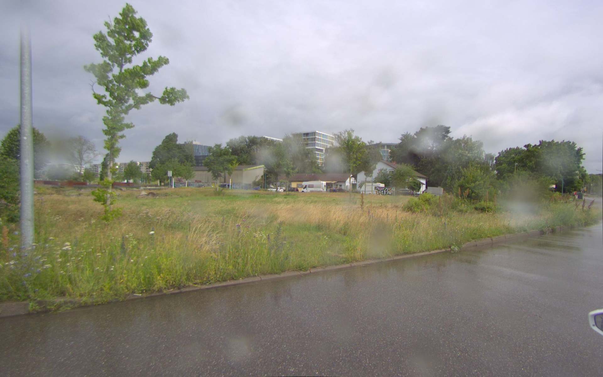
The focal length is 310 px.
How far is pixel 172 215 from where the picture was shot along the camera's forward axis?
29.3 ft

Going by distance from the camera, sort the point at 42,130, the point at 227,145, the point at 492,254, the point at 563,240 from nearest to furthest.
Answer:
1. the point at 492,254
2. the point at 563,240
3. the point at 227,145
4. the point at 42,130

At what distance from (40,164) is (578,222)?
5162 cm

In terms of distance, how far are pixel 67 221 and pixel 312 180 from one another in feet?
212

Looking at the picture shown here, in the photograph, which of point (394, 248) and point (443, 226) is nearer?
point (394, 248)

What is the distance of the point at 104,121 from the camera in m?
7.17

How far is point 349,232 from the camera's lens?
29.5ft

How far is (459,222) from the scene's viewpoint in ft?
32.8

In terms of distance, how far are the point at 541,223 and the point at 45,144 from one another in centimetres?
4848

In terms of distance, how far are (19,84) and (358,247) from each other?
6.53m

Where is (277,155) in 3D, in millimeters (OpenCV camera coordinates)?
(-3855, -5035, 46015)

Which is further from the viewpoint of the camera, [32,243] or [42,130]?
[42,130]

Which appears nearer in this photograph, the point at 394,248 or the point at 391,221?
the point at 394,248

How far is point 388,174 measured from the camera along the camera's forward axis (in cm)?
6737

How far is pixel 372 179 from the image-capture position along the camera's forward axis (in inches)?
2699

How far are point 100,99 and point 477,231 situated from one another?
10.9 metres

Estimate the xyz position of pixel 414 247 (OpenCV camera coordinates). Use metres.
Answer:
(2.76, 1.36, 7.72)

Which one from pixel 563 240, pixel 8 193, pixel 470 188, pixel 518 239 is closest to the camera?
pixel 8 193

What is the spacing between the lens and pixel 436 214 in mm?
12360

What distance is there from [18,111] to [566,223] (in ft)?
66.3

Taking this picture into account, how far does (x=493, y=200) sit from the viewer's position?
1632 centimetres

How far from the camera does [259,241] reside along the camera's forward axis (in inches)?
244

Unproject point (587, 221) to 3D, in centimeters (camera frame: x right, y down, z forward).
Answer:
(1587, 164, 1732)
